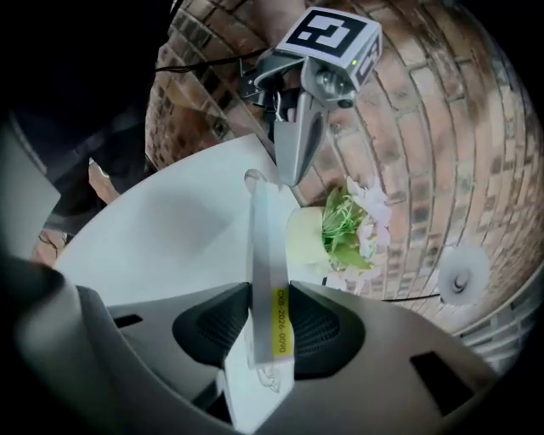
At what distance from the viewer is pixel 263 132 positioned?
0.834 ft

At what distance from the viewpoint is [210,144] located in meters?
0.331

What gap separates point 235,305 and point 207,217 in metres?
0.113

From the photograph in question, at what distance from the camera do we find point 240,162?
0.211 meters

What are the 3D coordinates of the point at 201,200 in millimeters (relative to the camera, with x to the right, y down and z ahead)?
(-89, -21, 150)

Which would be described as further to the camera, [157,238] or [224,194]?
[224,194]

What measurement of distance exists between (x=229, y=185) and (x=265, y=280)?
14.6 cm

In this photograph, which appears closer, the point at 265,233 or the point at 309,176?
the point at 265,233

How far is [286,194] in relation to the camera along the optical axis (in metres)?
0.302

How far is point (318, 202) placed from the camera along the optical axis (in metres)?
0.312

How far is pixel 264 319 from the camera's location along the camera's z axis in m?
0.084

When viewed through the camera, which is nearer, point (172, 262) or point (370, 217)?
point (172, 262)

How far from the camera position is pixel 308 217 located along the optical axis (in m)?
0.250

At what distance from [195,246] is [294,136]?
0.159 meters

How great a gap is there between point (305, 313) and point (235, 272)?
12.0 centimetres

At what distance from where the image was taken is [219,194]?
0.172 meters

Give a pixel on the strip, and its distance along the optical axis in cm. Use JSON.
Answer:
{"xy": [265, 246], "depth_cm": 11.3}

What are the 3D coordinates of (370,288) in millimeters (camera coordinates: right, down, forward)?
(443, 322, 438)
